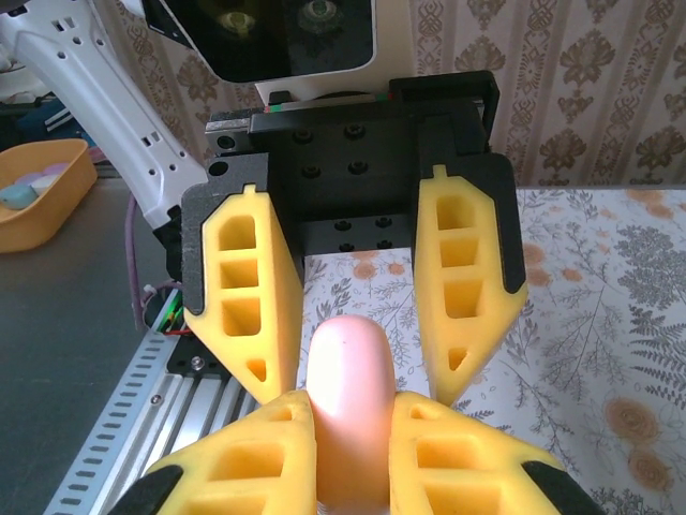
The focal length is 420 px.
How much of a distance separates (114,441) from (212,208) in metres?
0.367

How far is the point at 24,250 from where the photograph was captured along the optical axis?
621mm

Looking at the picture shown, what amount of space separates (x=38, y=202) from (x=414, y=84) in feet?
2.162

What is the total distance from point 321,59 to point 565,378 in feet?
1.278

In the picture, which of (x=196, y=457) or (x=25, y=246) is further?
(x=25, y=246)

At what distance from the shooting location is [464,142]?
12.4 centimetres

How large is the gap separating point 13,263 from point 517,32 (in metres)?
0.779

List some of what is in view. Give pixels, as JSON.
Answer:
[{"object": "orange tray", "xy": [38, 188]}]

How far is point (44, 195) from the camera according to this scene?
2.001 feet

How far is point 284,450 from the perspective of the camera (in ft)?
0.226

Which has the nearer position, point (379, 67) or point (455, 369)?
point (455, 369)

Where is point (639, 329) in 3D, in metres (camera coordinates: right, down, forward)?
(0.297, 0.074, 0.419)

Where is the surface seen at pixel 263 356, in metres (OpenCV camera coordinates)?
(-0.022, 0.026, 0.109)

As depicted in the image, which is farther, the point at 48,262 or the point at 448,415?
the point at 48,262

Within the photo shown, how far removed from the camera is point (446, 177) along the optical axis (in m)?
0.119

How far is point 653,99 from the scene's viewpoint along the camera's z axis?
591 millimetres

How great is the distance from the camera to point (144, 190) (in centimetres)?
36.7

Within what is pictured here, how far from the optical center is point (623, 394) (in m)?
0.372
